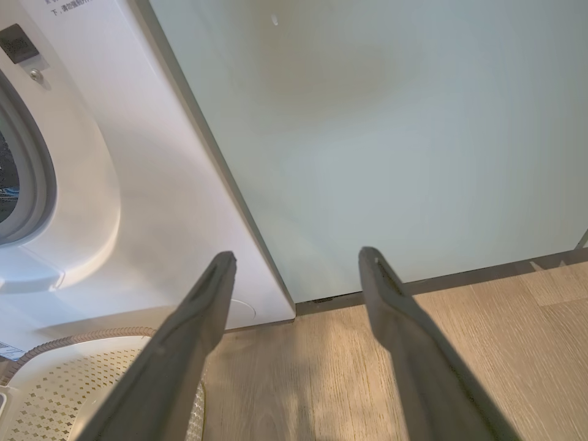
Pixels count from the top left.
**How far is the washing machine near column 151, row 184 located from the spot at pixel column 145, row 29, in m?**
About 0.134 metres, straight-line.

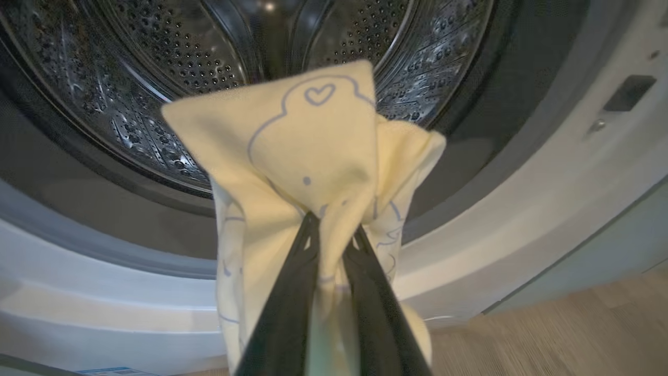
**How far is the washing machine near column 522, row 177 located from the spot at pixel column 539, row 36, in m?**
About 0.092 metres, straight-line.

